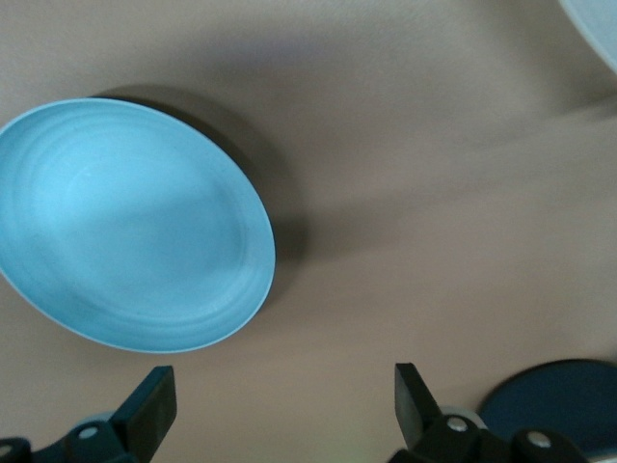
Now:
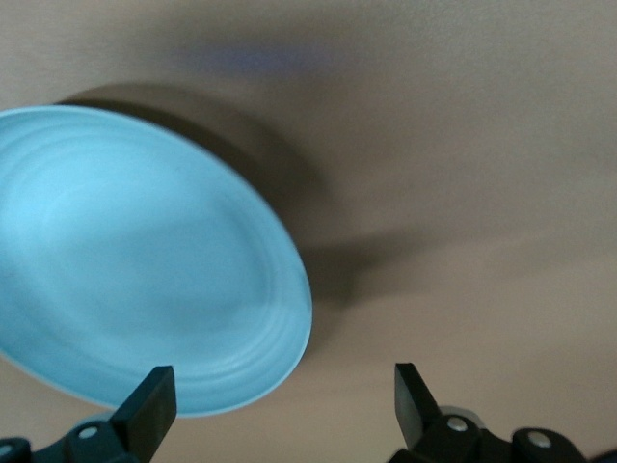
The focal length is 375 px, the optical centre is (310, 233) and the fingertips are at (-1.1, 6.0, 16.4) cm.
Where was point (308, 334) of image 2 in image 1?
[268, 287]
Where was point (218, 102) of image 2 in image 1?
[208, 100]
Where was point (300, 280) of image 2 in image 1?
[267, 246]
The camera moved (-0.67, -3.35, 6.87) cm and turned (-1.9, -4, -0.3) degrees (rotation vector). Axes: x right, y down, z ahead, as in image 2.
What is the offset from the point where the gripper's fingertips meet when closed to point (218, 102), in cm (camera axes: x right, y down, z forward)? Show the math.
In image 1: (208, 100)
Lens distortion: small
Corrected for the turn = (208, 100) rotated by (1.9, 4, 0.3) degrees = (235, 88)
Disparity in x = 235 - 218 = 17 px
Pixels from centre = 235 - 310 = -75 px
Depth = (focal length * move right - pixels from centre * move ahead) / disparity = (375 * (-0.67) - (-75) * 6.87) / 17 = (-251.25 - (-515.25)) / 17 = 264 / 17 = 15.5 cm
Right of the camera = (x - centre x) * depth / focal length = (218 - 310) * 15.5 / 375 = -3.8 cm
Down from the camera = (y - centre y) * depth / focal length = (102 - 233) * 15.5 / 375 = -5.4 cm
From the fingertips = (right, down, depth) - fingertips = (-3.8, -5.4, 15.5) - (-1.1, 6.0, 16.4) = (-2.7, -11.4, -0.9) cm
Would closing now pinch that exact spot? no
